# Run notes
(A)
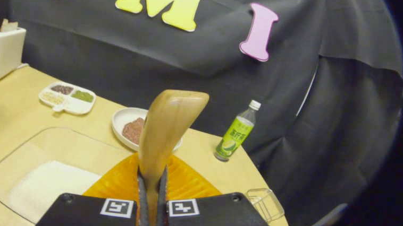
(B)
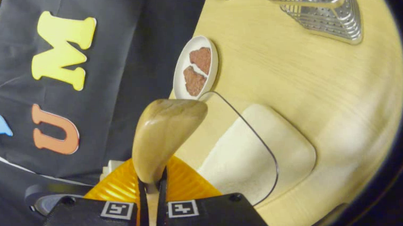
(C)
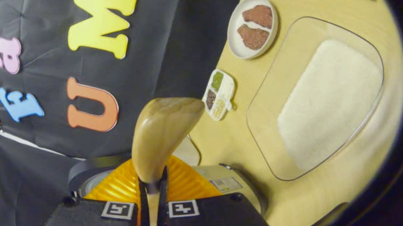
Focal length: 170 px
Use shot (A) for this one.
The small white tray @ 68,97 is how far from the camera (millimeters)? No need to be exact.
Maybe 365 millimeters.
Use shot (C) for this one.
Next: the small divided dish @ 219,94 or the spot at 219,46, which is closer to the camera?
Pretty sure it's the small divided dish @ 219,94.
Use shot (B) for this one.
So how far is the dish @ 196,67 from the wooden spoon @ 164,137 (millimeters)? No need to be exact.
About 418 millimeters, straight-line.
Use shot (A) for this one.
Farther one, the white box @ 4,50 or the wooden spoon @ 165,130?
That's the white box.
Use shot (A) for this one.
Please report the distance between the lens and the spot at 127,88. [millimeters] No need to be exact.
It's about 652 millimeters away.
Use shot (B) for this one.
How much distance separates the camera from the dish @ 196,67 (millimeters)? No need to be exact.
The camera is 472 millimeters from the dish @ 196,67.
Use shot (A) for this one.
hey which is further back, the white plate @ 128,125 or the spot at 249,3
the spot at 249,3
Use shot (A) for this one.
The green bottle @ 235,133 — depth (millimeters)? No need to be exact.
Estimated at 480 millimeters.
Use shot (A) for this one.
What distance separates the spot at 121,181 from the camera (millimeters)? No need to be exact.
The depth is 93 millimeters.
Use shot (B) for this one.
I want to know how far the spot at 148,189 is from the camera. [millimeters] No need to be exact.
The spot at 148,189 sits about 103 millimeters away.
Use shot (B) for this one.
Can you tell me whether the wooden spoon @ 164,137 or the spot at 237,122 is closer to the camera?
Looks like the wooden spoon @ 164,137.
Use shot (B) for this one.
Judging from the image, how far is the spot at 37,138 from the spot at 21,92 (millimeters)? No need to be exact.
Best guess: 295 millimeters.
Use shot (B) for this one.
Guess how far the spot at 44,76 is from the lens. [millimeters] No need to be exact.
About 499 millimeters from the camera.
